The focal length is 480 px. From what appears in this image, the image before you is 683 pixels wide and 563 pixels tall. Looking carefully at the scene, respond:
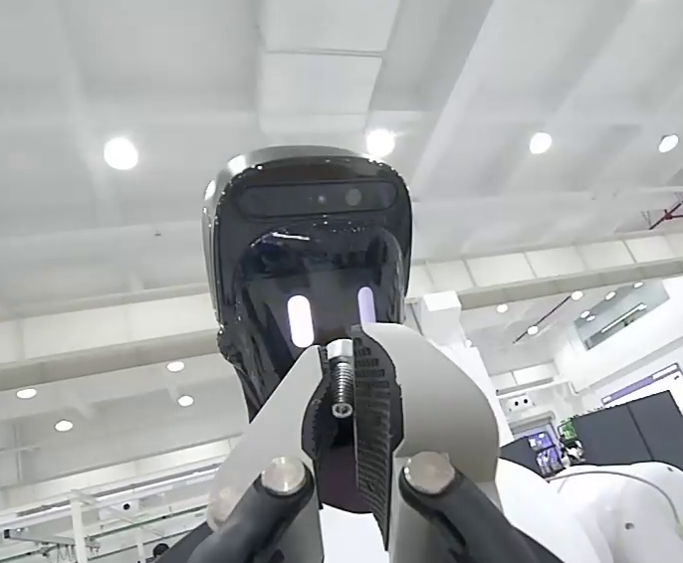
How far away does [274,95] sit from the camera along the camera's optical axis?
3851 millimetres

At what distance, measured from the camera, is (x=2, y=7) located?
3052 mm

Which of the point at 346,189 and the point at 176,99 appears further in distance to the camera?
the point at 176,99

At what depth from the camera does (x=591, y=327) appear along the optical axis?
20.569 ft

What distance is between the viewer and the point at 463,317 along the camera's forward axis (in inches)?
247.90

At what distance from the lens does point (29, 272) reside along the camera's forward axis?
456.5 cm

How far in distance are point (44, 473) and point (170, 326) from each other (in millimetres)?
2989

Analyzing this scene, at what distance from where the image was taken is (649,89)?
15.266 ft

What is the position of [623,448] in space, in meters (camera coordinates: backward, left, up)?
(-3.501, -2.246, -1.333)

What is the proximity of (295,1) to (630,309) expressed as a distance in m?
5.50

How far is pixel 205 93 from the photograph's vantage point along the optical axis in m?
3.75

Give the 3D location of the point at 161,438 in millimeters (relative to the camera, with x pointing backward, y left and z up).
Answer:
(-6132, 2406, -2044)

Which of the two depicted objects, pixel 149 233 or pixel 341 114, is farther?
pixel 149 233

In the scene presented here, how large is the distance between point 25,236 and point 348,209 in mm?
4746

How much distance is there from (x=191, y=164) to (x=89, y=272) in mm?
1552

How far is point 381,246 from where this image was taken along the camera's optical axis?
0.37 meters

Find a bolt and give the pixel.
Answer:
(341, 378)

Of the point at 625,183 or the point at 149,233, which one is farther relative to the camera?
the point at 625,183
